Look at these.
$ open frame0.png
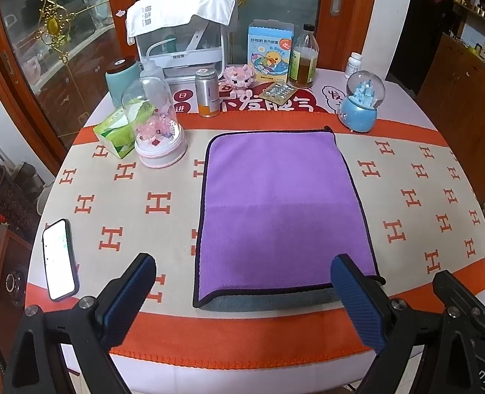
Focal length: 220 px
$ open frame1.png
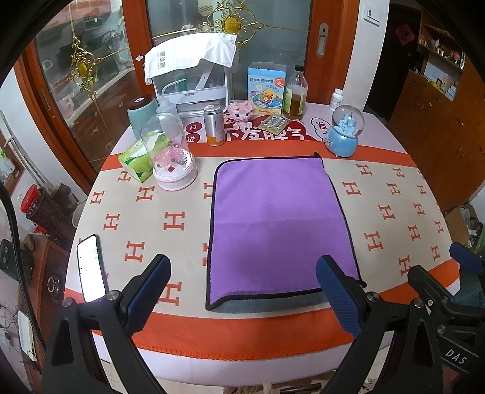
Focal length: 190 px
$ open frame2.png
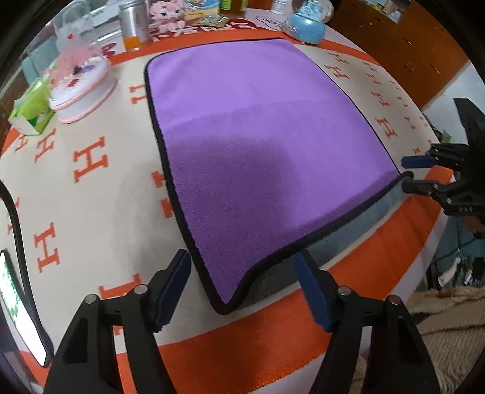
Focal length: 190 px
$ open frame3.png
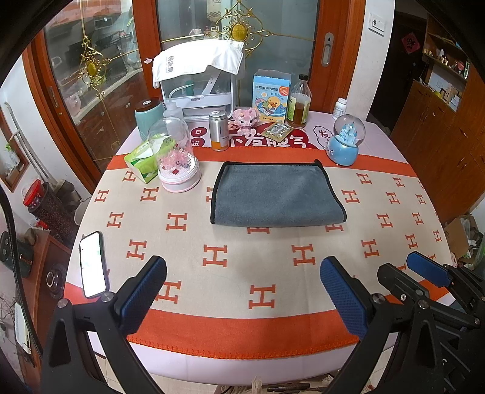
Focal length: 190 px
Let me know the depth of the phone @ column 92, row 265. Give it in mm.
The estimated depth of the phone @ column 92, row 265 from the camera is 310 millimetres.
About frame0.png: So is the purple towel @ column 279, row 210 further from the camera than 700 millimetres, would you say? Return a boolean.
False
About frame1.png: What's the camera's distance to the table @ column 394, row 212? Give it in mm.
The table @ column 394, row 212 has a depth from the camera of 382 millimetres.
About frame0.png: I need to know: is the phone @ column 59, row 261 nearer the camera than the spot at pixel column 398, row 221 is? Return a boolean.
True
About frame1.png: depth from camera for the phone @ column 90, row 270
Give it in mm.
The phone @ column 90, row 270 is at a depth of 297 millimetres.
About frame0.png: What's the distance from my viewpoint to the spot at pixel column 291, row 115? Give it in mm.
Along the camera's viewing axis, the spot at pixel column 291, row 115 is 523 millimetres out.
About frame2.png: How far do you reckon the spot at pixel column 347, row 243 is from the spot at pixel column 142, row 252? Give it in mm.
The Euclidean distance from the spot at pixel column 347, row 243 to the spot at pixel column 142, row 252 measures 185 millimetres.
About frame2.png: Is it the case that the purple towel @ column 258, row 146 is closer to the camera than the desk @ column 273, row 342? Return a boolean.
False
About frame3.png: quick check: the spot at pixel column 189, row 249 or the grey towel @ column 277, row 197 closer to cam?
The spot at pixel column 189, row 249 and the grey towel @ column 277, row 197 differ in depth, and the closer of them is the spot at pixel column 189, row 249.
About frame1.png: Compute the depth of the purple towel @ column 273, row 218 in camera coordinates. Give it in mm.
The purple towel @ column 273, row 218 has a depth from the camera of 377 millimetres.
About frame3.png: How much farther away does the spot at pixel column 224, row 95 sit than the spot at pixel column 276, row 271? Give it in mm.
Relative to the spot at pixel column 276, row 271, the spot at pixel column 224, row 95 is further back by 209 millimetres.
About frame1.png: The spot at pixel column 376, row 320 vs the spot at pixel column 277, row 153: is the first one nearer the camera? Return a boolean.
True
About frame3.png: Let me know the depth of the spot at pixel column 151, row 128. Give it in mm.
Seen from the camera, the spot at pixel column 151, row 128 lies at a depth of 325 millimetres.
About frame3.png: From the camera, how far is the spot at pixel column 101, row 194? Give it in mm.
Measured from the camera, the spot at pixel column 101, row 194 is 439 millimetres away.
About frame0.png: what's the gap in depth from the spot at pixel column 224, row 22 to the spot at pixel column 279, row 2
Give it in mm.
Subtracting the depth of the spot at pixel column 224, row 22 from that of the spot at pixel column 279, row 2 gives 110 millimetres.
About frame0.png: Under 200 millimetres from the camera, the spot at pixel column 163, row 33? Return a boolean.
False
